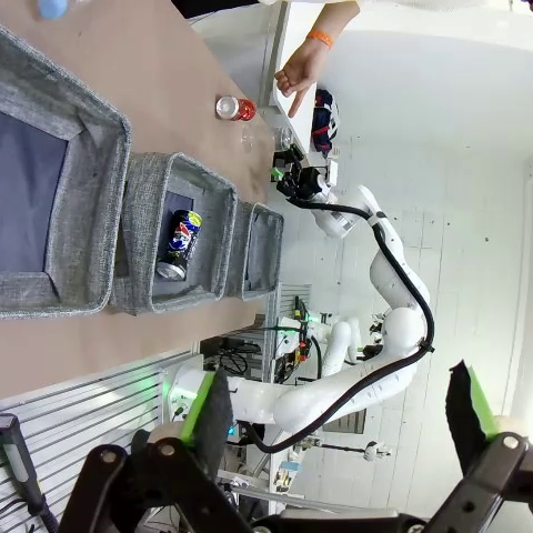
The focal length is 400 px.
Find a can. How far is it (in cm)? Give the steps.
Location: (172, 267)
Edges: (168, 279), (189, 211)
Size in pixels = √((189 − 168)² + (279 − 211)²) = 71 px
True size ≈ 12.0 cm
Distance from the camera = focal length × true size ÷ size in pixels = 400 × 12.0 ÷ 71 = 67.6 cm
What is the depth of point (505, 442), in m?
0.09
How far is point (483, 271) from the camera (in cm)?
342.6
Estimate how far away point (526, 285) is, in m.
3.25
